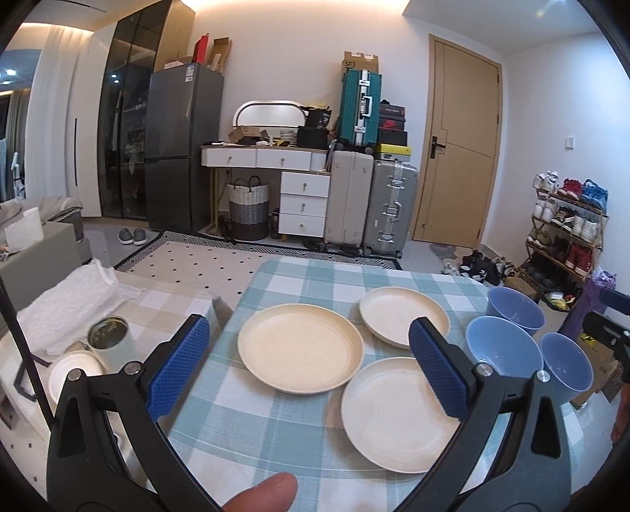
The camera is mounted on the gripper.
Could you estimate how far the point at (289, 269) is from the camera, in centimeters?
Looks like 66.3 centimeters.
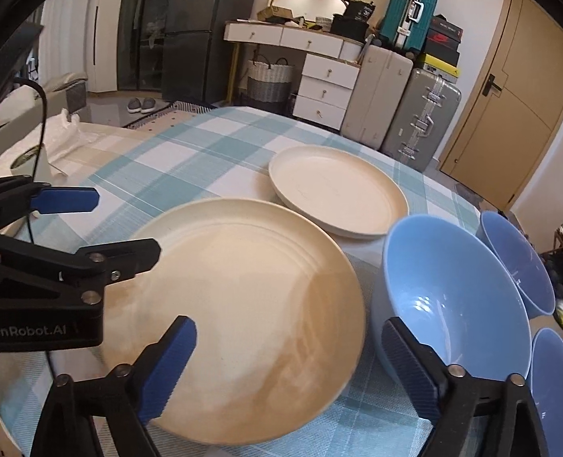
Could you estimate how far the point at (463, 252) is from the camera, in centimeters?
Looks like 17.6 centimeters.
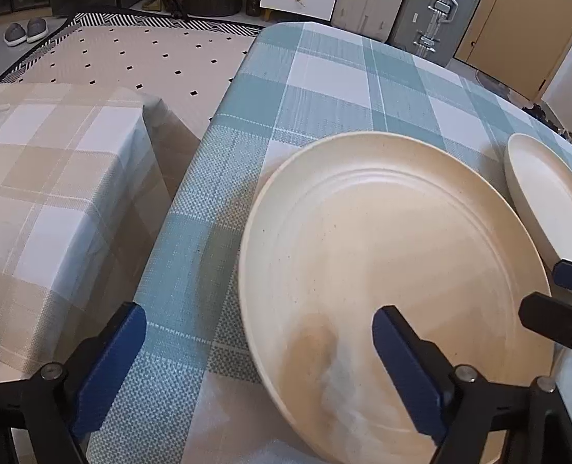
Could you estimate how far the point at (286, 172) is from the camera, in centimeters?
Looks like 16.4 centimeters.
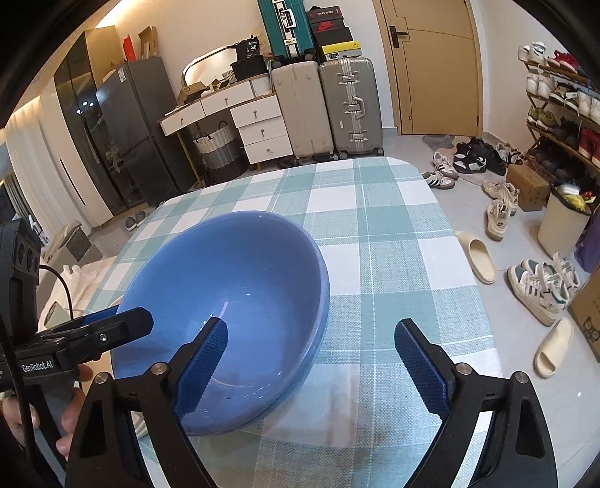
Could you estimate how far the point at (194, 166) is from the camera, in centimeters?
Looks like 167.8 centimeters.
